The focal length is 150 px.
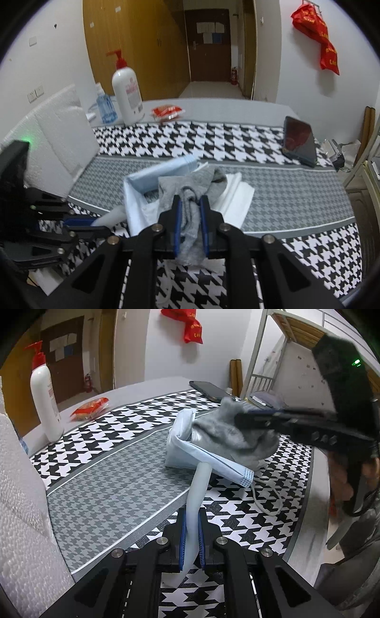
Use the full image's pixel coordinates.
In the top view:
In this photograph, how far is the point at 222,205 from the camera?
160 mm

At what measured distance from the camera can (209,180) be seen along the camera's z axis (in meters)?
0.129

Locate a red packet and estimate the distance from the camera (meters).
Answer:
(167,112), 0.324 meters

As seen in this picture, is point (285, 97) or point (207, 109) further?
point (285, 97)

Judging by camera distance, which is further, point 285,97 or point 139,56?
point 139,56

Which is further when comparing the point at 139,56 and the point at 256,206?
the point at 139,56

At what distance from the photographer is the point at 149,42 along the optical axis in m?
1.221

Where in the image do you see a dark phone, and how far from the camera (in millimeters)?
(299, 140), 233 millimeters

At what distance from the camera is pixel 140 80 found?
49.78 inches

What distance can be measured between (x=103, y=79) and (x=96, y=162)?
153.0 cm

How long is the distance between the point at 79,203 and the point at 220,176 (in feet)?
0.747

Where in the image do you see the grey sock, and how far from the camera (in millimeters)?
[190, 190], 120 millimeters

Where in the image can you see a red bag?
(318, 38)

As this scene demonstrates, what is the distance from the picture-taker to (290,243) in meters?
0.120

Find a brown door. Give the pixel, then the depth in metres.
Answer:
(209, 43), 2.597 metres

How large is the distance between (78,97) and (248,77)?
8.870 feet

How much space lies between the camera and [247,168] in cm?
21.1

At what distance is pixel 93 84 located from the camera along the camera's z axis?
1.206 metres

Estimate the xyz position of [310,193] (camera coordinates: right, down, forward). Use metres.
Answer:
(0.183, 0.048, 0.160)

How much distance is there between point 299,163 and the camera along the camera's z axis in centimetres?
20.4

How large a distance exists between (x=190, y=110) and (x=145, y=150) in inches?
6.88

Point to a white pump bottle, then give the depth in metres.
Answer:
(127, 100), 0.298 metres

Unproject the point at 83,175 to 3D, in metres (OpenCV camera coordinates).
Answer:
(-0.212, 0.026, 0.232)
